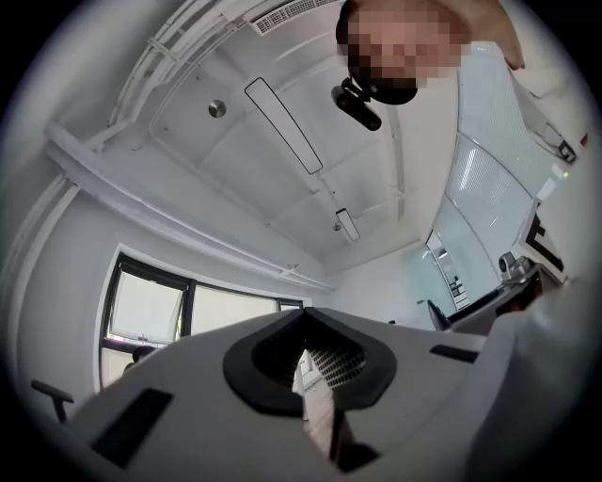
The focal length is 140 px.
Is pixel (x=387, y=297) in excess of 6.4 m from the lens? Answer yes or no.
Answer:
no
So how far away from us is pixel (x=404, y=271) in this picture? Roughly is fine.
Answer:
3.2 m
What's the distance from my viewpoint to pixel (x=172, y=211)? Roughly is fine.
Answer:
0.9 m
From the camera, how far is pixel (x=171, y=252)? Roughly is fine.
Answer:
1.2 m
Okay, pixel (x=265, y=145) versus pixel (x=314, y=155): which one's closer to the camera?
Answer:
pixel (x=314, y=155)
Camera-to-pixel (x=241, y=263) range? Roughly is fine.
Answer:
1.7 m
